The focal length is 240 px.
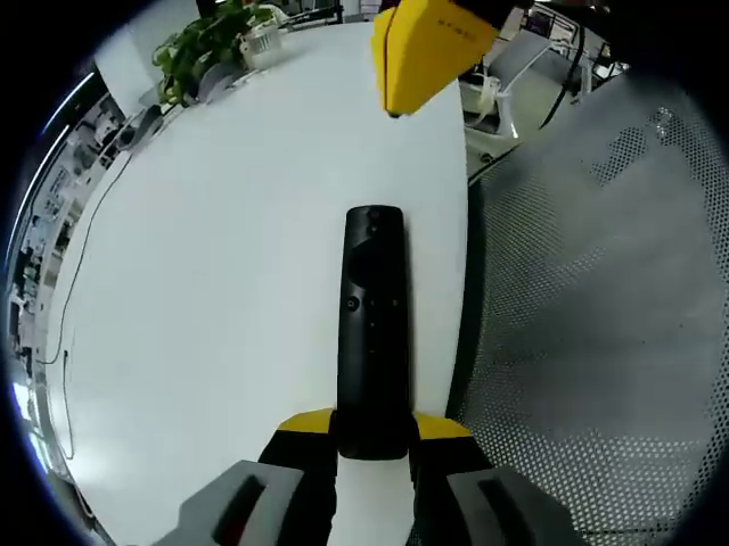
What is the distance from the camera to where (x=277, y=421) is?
122mm

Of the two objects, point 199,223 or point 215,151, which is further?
point 215,151

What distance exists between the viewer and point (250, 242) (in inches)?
6.42

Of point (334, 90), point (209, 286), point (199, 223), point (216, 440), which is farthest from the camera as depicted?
point (334, 90)

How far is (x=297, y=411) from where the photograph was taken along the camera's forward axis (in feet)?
0.408

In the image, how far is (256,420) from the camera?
4.81 inches

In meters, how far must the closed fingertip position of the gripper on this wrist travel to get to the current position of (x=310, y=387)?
0.036

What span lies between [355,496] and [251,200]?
0.768ft

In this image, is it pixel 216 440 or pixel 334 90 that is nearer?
pixel 216 440

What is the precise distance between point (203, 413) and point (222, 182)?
0.213 metres

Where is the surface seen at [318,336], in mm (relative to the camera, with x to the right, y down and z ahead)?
(-34, 26, 139)

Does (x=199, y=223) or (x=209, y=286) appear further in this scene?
(x=199, y=223)

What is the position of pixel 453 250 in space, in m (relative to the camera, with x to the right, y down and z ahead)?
(0.052, -0.028, 0.154)

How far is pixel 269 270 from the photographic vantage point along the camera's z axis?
15.4cm

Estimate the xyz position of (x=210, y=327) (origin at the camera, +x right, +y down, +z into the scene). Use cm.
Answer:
(-12.0, 2.5, 14.3)

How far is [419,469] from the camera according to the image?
0.061 metres

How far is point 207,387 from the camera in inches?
5.07

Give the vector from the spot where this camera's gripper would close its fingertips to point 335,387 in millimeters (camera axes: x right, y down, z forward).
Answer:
(-21, 4, 5)

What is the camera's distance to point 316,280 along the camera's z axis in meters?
0.150

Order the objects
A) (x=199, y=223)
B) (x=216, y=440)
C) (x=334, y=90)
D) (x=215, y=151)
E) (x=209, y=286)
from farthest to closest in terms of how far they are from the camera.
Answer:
(x=334, y=90) > (x=215, y=151) > (x=199, y=223) > (x=209, y=286) > (x=216, y=440)

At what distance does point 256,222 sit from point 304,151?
86mm

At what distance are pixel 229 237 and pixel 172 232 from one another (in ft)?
0.301

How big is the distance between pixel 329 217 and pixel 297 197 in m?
0.037

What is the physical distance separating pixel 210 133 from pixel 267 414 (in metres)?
0.380

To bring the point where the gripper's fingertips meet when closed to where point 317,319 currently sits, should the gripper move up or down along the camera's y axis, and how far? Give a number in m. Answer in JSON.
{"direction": "up", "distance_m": 0.034}

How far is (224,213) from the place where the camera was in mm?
176

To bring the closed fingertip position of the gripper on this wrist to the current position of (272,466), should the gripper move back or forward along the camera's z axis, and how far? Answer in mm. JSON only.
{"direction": "back", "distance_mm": 71}
